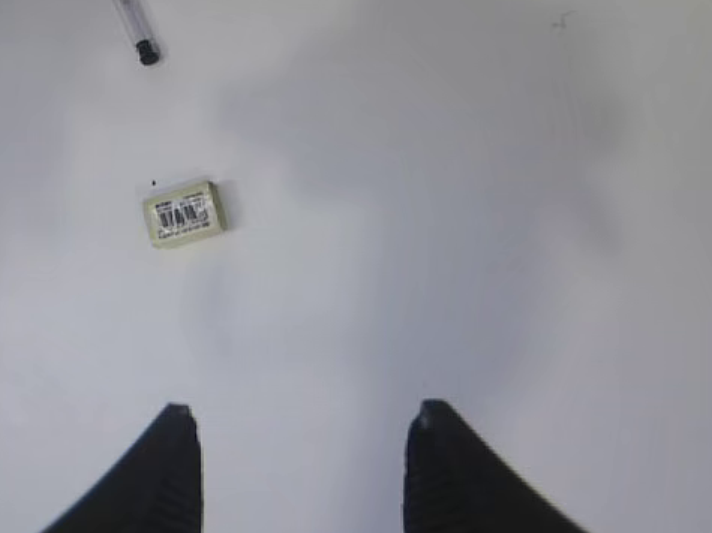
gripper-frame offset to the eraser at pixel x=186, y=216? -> left by 4.5 centimeters, down by 3.8 centimeters and forward by 20.4 centimeters
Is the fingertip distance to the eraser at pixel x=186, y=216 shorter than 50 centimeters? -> yes
